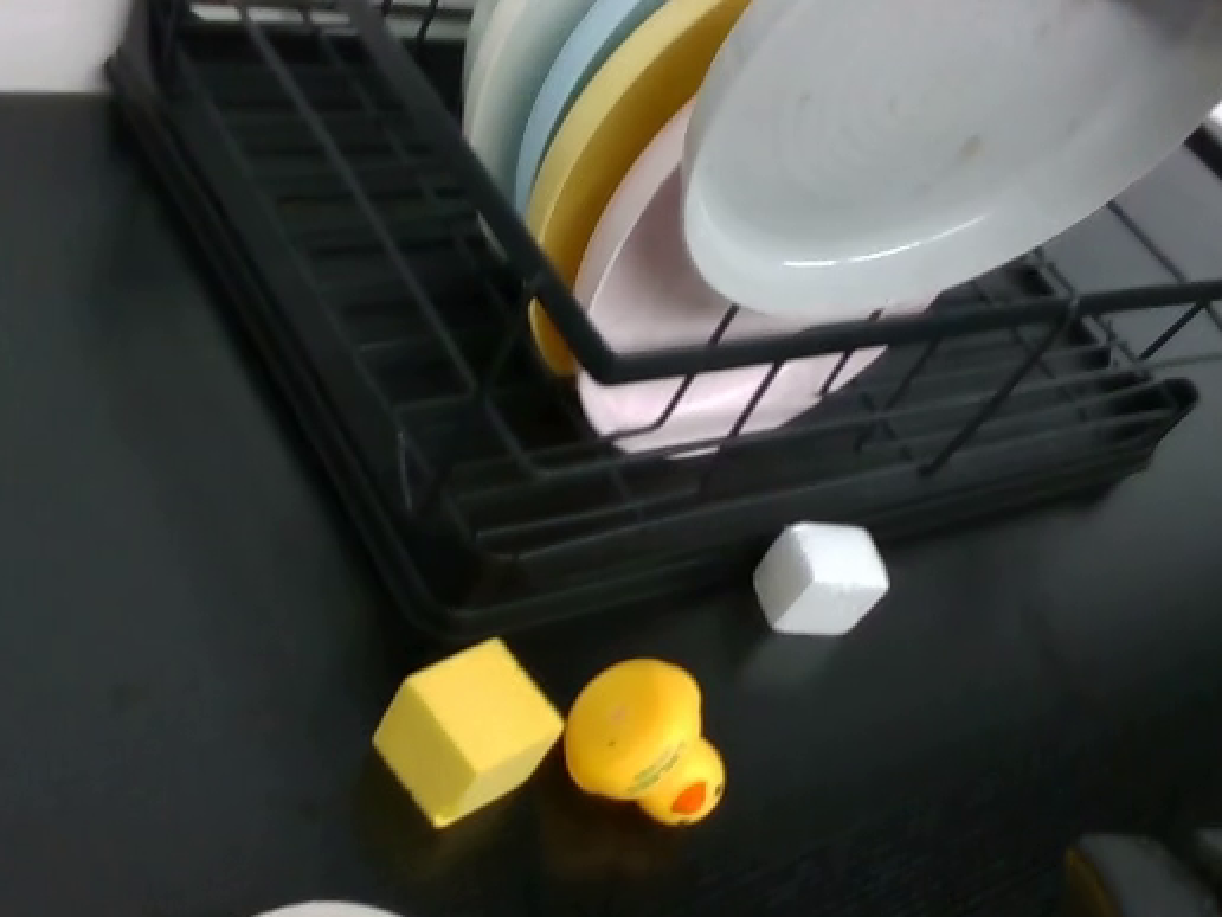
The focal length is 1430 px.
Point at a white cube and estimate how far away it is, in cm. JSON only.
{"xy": [822, 576], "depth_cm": 51.9}
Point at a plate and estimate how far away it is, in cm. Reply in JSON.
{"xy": [891, 143], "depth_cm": 45.4}
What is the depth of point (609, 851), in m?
0.45
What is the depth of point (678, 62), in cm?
43.9
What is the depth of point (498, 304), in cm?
57.7
